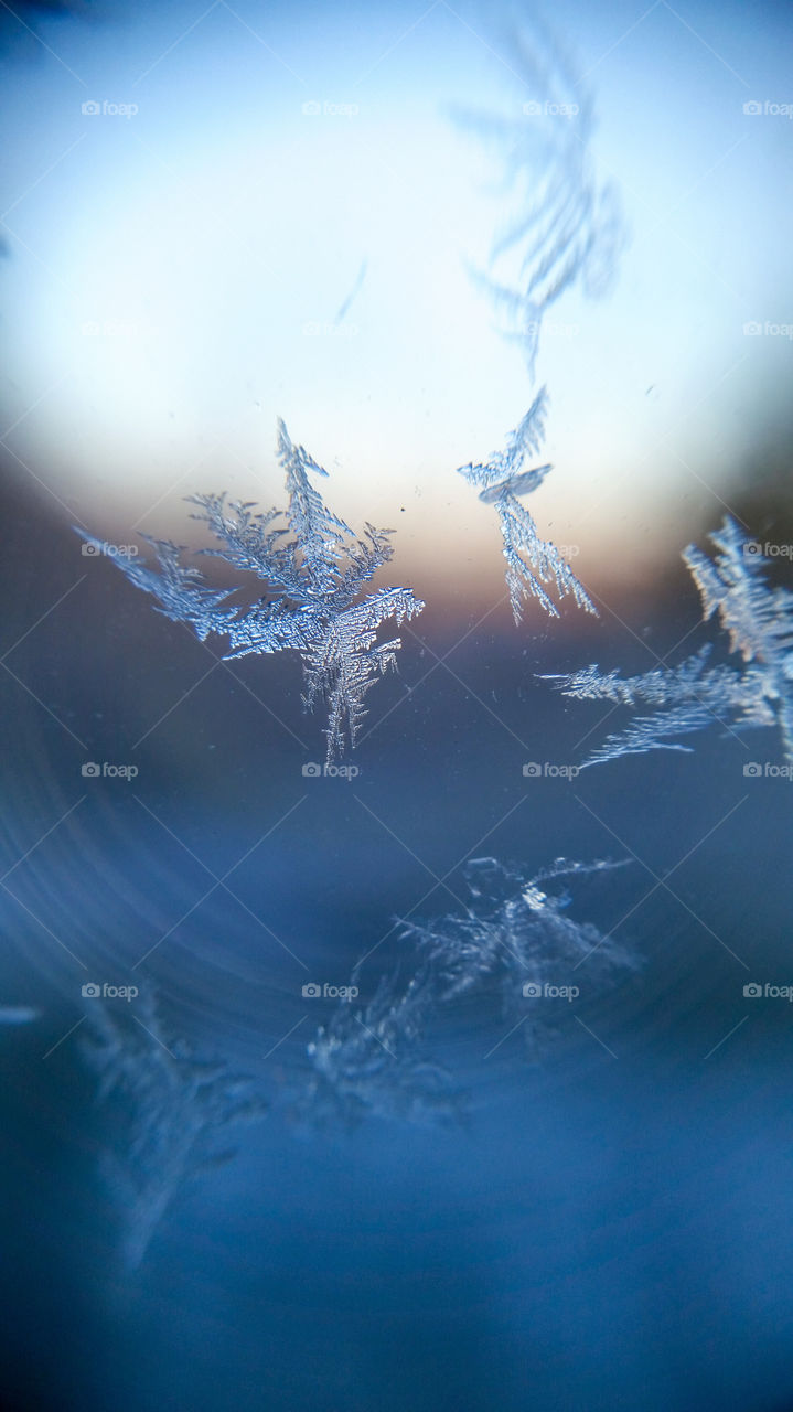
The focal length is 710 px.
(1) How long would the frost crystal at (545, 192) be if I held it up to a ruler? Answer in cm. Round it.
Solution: 1 cm
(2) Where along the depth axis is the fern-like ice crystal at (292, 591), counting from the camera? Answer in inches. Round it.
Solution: 1 in
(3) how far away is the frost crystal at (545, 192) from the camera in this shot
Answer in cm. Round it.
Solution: 2 cm
